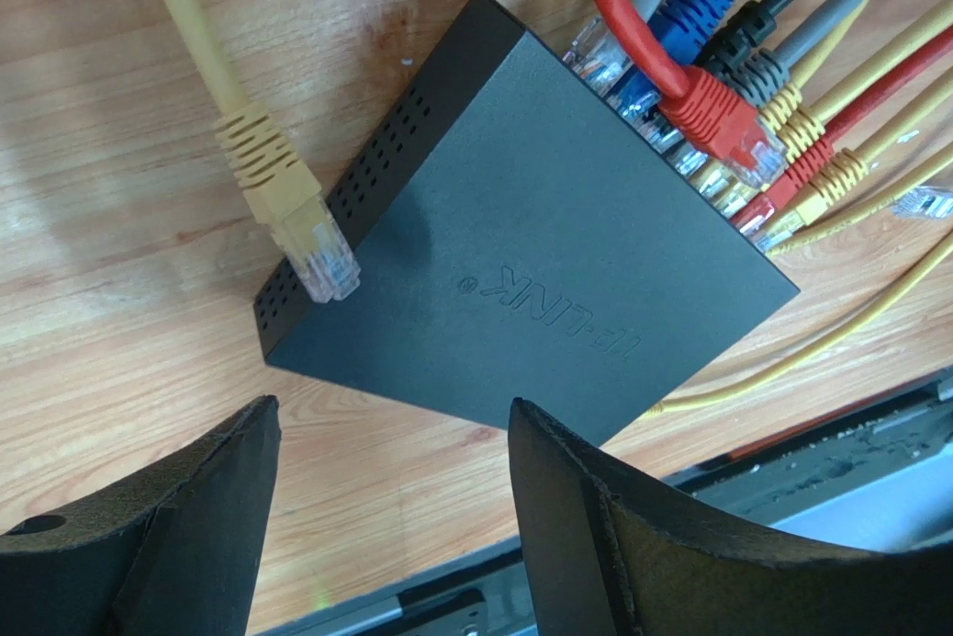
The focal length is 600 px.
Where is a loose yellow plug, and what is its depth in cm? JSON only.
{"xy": [304, 234], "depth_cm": 12.7}
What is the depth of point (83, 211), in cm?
13.9
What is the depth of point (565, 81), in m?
0.12
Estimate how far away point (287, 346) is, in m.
0.16
